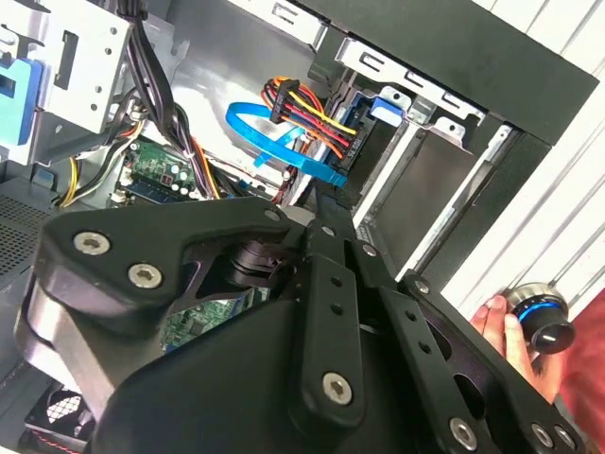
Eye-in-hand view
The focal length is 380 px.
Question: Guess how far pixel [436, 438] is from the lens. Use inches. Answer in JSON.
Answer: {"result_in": 2.5}

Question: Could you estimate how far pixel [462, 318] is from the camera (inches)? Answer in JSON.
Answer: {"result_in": 4.4}

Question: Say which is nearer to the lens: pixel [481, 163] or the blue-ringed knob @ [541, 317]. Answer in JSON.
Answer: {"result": "pixel [481, 163]"}

